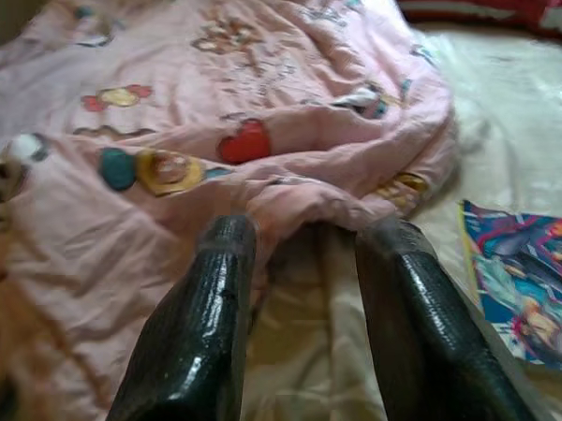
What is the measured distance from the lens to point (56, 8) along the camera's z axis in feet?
2.757

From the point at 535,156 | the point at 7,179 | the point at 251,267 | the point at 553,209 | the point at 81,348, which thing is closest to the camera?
the point at 251,267

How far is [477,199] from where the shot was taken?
501 millimetres

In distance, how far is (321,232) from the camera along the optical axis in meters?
0.418

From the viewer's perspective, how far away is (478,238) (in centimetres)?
43.0

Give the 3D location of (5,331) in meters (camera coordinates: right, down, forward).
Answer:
(-0.216, 0.095, 0.290)

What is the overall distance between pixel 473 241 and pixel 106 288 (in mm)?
381

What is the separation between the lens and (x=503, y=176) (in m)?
0.538

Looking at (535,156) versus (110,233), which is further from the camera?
(535,156)

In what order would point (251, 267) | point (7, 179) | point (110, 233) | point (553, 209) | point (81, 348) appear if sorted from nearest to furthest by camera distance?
1. point (251, 267)
2. point (81, 348)
3. point (110, 233)
4. point (7, 179)
5. point (553, 209)

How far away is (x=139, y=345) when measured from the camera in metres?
0.064

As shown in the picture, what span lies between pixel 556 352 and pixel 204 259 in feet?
1.249

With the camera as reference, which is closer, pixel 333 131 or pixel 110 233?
pixel 110 233

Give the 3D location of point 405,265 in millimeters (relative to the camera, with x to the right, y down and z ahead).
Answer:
(23, 10, 71)

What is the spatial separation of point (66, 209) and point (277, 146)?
250mm

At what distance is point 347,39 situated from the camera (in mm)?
836

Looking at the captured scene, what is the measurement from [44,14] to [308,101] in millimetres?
644

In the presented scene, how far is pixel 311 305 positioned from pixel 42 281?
230 mm

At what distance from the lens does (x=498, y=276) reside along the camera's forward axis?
38.9 centimetres

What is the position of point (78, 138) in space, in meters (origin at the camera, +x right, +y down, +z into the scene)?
(-0.219, -0.077, 0.406)

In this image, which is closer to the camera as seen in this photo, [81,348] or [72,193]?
[81,348]

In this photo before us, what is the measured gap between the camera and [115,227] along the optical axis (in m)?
0.336

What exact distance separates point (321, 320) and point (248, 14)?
0.906m
